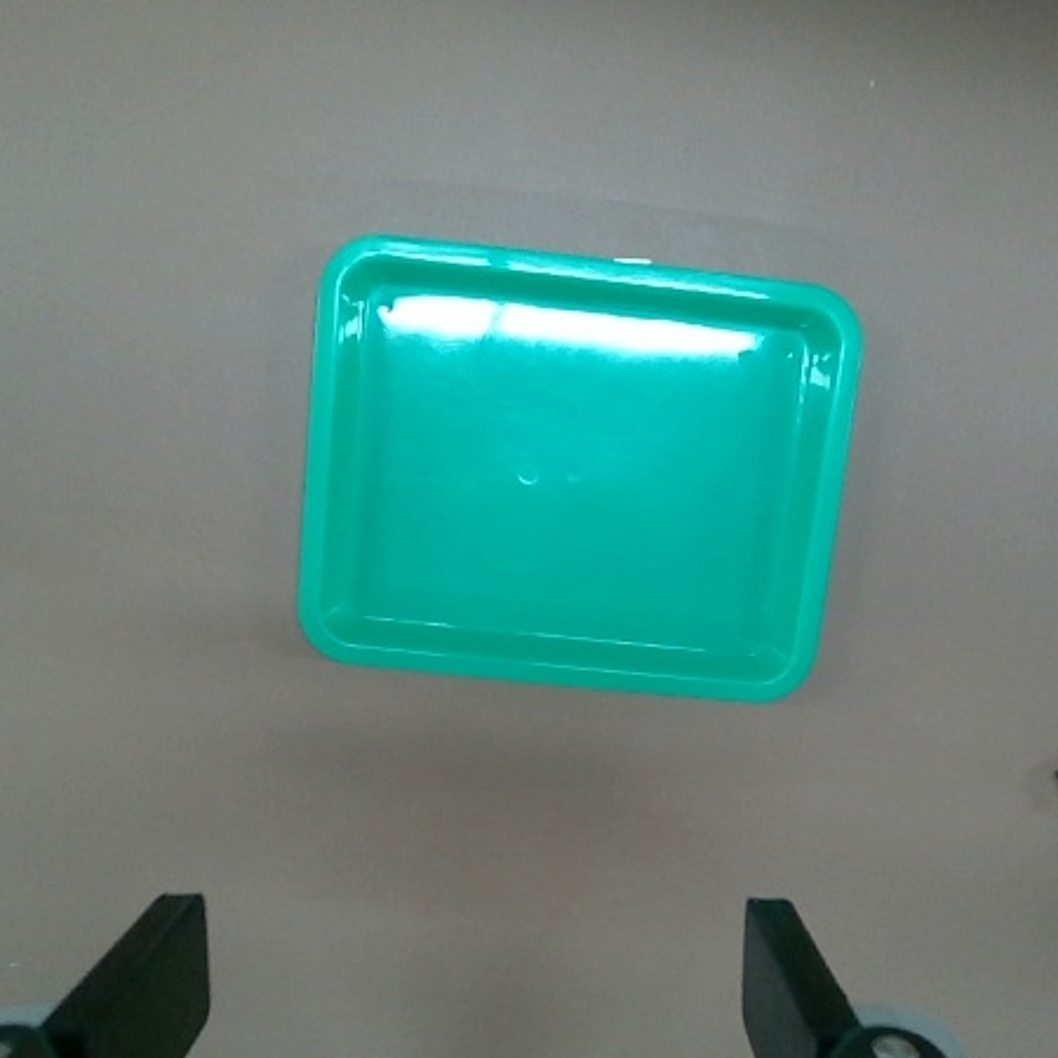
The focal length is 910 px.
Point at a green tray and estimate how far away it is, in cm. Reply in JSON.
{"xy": [579, 459], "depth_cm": 59.4}
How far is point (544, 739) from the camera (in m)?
0.63
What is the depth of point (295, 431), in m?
0.58
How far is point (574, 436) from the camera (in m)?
0.59
